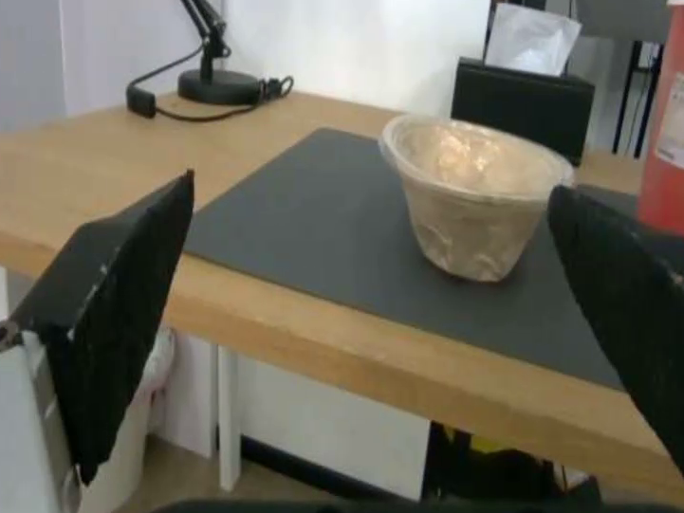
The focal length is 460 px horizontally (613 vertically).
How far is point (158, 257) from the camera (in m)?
0.111
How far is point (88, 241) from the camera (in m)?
0.096
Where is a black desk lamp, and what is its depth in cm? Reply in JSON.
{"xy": [207, 84], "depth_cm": 75.7}
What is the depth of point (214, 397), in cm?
118.5
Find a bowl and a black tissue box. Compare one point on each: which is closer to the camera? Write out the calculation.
Bowl: at (466, 231), depth ≈ 31.5 cm
Black tissue box: at (542, 108), depth ≈ 68.1 cm
Compare the depths: 31.5 < 68.1
Closer: bowl
